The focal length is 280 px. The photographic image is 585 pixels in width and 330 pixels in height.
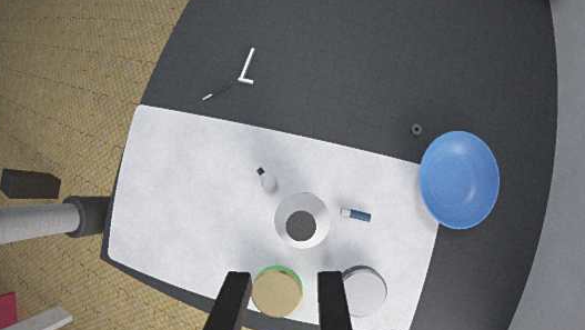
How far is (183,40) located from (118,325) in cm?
159.5

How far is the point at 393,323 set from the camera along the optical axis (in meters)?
0.429

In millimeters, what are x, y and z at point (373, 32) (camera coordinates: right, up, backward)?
(152, 254, -483)

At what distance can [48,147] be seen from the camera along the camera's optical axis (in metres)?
1.370

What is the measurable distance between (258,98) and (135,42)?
1.397 metres

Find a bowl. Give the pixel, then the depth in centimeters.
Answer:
(459, 180), 44.3 centimeters

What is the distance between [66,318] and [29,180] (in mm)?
881

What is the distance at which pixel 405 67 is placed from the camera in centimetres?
47.3

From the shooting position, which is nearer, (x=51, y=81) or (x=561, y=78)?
(x=561, y=78)

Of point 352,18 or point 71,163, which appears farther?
point 71,163

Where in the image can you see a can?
(276, 291)

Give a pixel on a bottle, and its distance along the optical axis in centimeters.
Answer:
[302, 220], 26.8 centimeters

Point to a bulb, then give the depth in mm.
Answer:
[266, 179], 440 mm

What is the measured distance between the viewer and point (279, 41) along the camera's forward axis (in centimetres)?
49.1

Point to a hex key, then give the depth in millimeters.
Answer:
(245,69), 481 millimeters

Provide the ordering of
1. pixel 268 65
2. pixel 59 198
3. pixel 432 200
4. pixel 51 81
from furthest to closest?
1. pixel 51 81
2. pixel 59 198
3. pixel 268 65
4. pixel 432 200

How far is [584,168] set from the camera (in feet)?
1.106

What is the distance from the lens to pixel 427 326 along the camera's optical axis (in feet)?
1.391

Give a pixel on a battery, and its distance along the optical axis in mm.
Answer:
[355, 215], 439 mm

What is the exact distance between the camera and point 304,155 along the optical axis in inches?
18.39

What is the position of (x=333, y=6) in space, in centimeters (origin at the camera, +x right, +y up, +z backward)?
(7.7, 31.5, -49.3)

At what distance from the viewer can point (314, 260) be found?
1.474ft

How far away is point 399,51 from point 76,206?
0.717 m
